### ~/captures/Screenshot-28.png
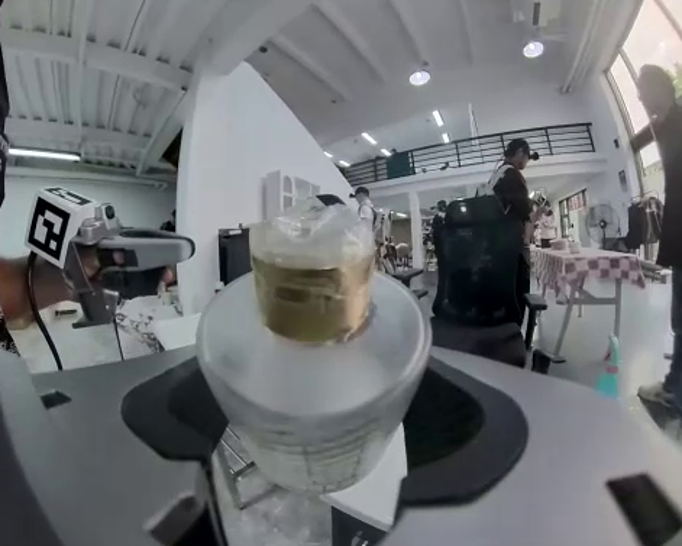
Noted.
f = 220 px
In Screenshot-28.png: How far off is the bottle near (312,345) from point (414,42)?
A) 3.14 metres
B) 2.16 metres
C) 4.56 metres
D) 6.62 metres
D
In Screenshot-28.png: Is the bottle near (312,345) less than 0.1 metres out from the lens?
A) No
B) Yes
B
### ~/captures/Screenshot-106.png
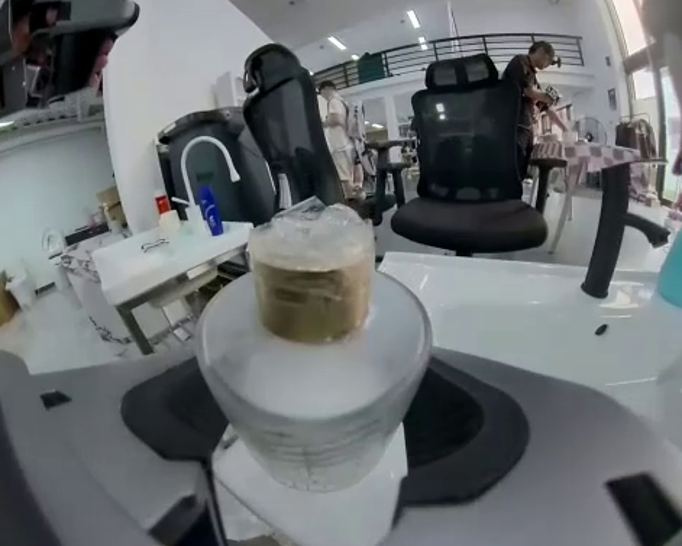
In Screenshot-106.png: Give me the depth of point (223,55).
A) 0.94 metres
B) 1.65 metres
B
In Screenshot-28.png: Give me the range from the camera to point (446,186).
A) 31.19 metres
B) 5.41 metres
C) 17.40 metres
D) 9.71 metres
B
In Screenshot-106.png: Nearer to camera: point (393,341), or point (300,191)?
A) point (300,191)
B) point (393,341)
B
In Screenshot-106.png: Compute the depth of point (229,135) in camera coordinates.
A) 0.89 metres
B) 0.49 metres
A
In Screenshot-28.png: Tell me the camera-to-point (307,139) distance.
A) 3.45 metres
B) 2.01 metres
A
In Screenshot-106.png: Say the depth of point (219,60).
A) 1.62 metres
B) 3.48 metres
A
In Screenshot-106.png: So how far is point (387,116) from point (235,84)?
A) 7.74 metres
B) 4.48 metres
B
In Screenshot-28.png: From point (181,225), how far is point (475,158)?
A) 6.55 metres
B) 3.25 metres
A
